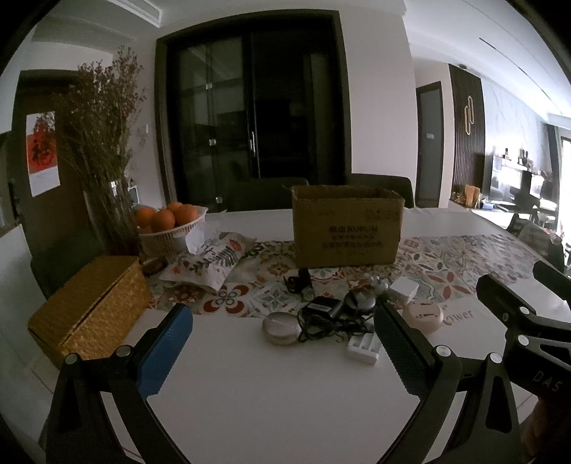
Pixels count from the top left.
Q: quick check: pixel (366, 245) or pixel (303, 339) closer to cam?
A: Pixel (303, 339), by the look of it.
Q: Distance of pixel (190, 409) from the lens (cm)?
A: Pixel (190, 409) sits about 19.2cm away.
Q: What's the depth to pixel (185, 290) (cm)?
A: I'd say 41.3cm.
